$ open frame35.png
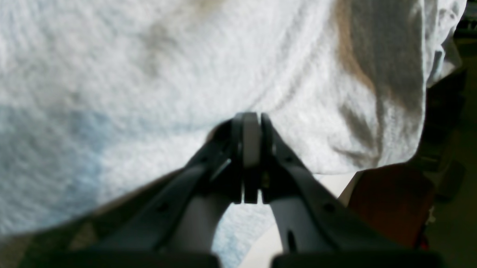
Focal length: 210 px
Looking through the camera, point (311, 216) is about 0.061 metres away.
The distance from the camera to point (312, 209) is 0.062 metres.
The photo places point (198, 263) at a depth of 0.040 metres.
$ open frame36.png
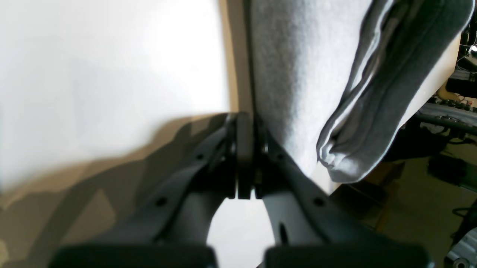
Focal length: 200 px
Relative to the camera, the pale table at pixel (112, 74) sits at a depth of 0.076 metres.
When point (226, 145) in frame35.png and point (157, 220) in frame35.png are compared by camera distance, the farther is point (226, 145) in frame35.png.
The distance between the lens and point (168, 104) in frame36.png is 0.093 metres.
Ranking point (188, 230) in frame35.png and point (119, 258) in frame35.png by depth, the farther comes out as point (188, 230) in frame35.png.
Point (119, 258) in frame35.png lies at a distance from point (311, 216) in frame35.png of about 0.048 metres.
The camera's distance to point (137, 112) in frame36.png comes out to 0.086 metres.
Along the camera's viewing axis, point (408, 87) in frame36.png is 0.176 metres out.
